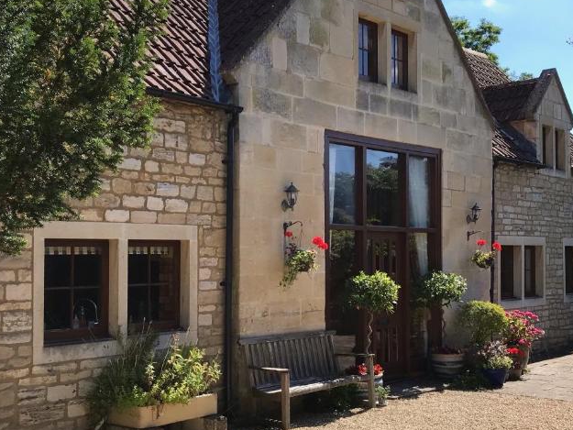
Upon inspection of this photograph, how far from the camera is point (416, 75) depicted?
39.1 ft

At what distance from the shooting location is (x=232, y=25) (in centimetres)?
1031

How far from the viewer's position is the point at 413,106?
11.8 meters

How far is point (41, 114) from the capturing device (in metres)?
4.37

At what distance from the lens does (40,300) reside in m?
7.17

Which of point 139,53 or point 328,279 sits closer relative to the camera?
point 139,53

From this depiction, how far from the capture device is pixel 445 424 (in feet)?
28.8

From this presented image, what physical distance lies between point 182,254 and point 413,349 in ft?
16.3

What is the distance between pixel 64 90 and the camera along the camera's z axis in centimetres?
460

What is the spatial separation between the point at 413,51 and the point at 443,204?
2575mm

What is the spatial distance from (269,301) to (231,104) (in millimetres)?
2502

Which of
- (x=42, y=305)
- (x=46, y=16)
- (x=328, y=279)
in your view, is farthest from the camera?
(x=328, y=279)

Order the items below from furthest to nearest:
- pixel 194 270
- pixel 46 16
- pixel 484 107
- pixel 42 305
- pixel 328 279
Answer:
pixel 484 107 > pixel 328 279 > pixel 194 270 > pixel 42 305 > pixel 46 16

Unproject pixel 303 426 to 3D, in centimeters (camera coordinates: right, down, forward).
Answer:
(21, 254, 868)

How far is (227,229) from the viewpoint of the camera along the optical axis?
8963mm

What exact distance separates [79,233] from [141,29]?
3167 millimetres

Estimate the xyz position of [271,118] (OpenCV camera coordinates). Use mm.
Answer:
(-186, -1245, 9527)

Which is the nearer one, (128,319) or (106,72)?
(106,72)

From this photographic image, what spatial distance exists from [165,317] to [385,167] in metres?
4.59

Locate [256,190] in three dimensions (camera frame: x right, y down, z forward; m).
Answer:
(-0.38, -0.31, 9.24)

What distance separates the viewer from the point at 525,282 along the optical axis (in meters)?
15.5

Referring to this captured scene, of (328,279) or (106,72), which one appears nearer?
(106,72)

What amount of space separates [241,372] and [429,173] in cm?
518
